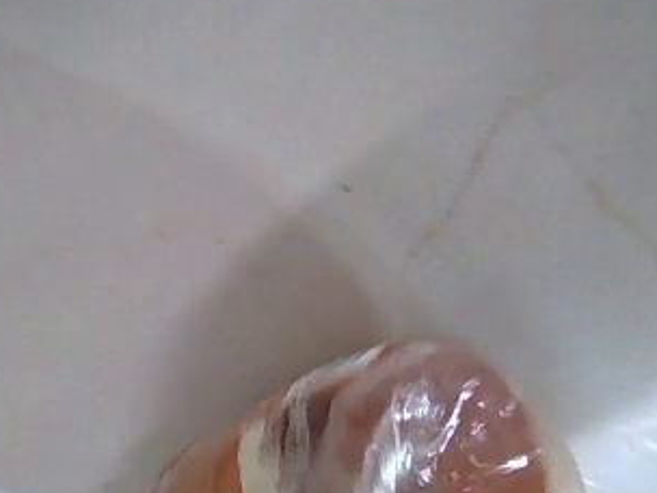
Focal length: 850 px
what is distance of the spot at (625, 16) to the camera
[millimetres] approximately 125 millimetres
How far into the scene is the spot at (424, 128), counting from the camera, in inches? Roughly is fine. approximately 6 inches
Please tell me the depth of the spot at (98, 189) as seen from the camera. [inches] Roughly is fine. approximately 8 inches
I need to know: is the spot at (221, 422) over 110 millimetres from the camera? yes
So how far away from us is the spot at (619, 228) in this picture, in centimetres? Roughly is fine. approximately 14 centimetres
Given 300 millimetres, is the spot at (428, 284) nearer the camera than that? yes
